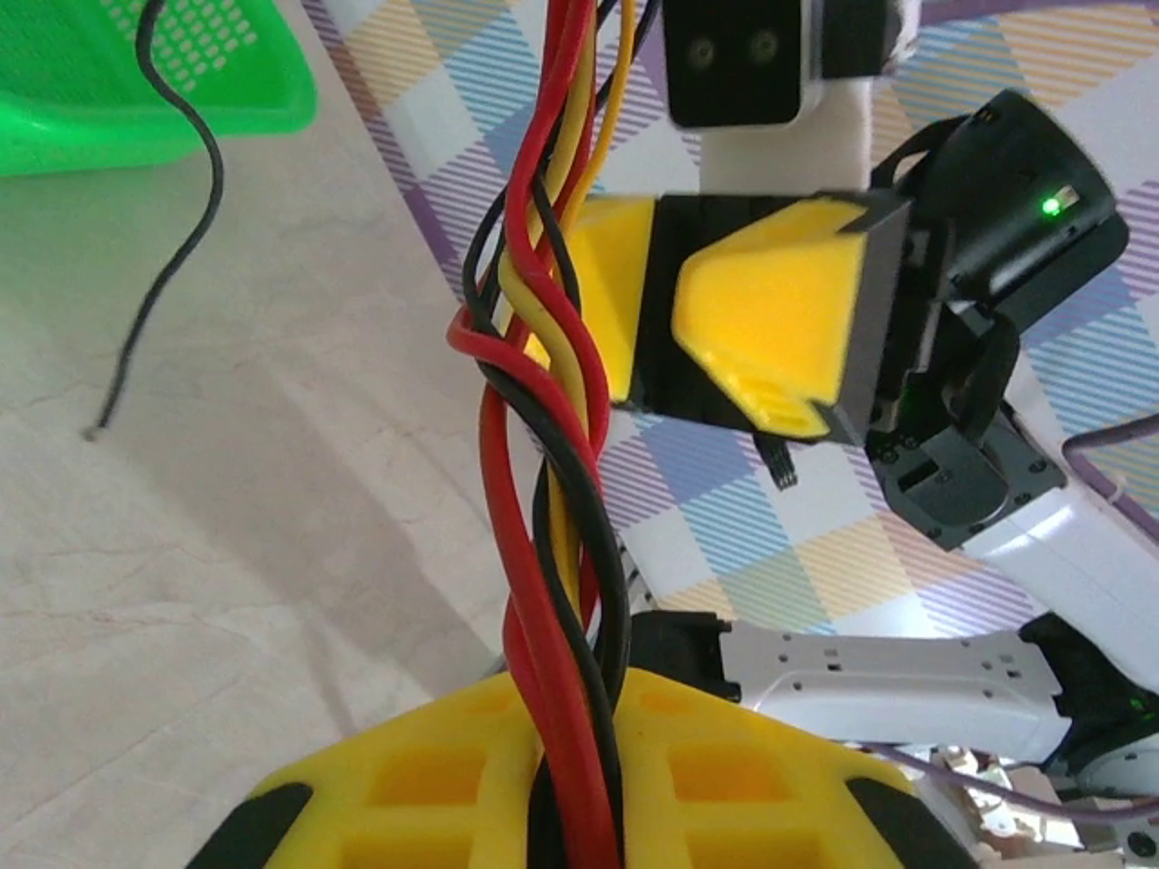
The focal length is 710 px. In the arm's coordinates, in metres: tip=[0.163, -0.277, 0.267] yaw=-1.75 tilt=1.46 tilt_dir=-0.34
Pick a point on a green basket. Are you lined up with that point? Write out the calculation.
Green basket: at (69, 109)
Where the gripper would land, going straight down: left of the image
Offset right in the image ~ -0.124 m, after correcting for the viewing angle (in raw pixels, the point is right of the landing spot)
Offset up in the image ~ 0.231 m
Image right, in the arm's axes = (cos(yaw), sin(yaw)) = (cos(-1.75), sin(-1.75)) = (-0.178, -0.984)
Image up, in the arm's axes = (-sin(yaw), cos(yaw)) = (0.984, -0.178)
Move = offset right * image right + offset up * image up = -0.124 * (-0.178, -0.984) + 0.231 * (0.984, -0.178) = (0.249, 0.081) m
Goal = tip + move = (0.163, -0.277) + (0.249, 0.081) = (0.412, -0.196) m
Distance to move = sqrt(0.249**2 + 0.081**2) = 0.262 m
Lined up (within 0.02 m)? 0.262 >= 0.02, so no
